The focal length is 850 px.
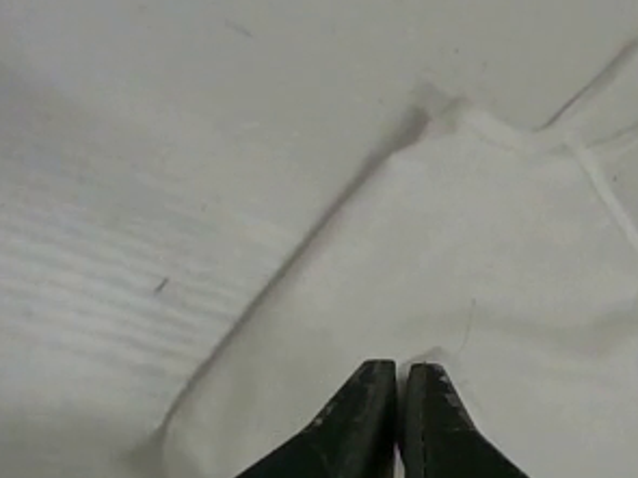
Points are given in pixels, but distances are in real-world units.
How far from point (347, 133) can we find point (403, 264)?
0.167 ft

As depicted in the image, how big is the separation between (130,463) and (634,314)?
23.9 centimetres

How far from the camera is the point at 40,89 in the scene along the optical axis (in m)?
0.243

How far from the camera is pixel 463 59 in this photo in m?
0.332

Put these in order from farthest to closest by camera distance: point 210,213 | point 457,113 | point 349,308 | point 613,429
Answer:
point 613,429
point 457,113
point 349,308
point 210,213

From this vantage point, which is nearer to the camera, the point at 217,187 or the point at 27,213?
the point at 27,213

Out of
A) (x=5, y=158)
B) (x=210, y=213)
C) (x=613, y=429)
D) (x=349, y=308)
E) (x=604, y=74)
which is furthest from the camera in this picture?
(x=604, y=74)

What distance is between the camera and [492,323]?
324 mm

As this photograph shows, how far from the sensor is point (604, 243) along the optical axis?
1.204 ft

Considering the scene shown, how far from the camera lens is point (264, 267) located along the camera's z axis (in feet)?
0.898

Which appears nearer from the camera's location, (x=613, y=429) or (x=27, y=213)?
(x=27, y=213)

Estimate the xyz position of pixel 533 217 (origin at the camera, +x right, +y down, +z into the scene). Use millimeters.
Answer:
(89, -9, 344)

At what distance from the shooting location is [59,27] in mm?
248

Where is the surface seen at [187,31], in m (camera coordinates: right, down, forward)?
(-0.039, -0.063, 0.269)

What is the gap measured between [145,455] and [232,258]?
0.064 metres

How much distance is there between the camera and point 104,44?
10.02 inches

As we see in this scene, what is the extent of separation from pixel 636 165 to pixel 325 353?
19.4cm

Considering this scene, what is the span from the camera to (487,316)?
1.060ft

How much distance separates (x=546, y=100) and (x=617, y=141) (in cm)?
4.9

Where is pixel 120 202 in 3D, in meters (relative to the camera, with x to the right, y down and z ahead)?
(-0.056, -0.010, 0.251)

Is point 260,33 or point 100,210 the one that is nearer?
point 100,210

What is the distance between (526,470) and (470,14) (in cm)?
18.4

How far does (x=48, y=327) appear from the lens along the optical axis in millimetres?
236
